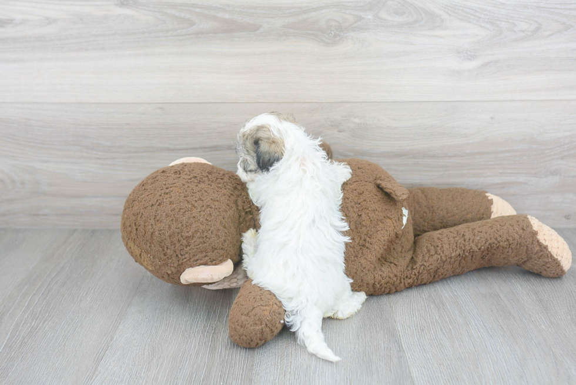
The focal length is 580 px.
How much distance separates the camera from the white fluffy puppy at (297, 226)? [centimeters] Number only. 63.5
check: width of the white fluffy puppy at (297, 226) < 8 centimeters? no
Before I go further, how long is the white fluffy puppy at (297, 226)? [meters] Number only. 0.277
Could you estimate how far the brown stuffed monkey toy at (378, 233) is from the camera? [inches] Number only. 26.9
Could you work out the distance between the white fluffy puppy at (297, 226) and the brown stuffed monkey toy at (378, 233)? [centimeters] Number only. 10.8
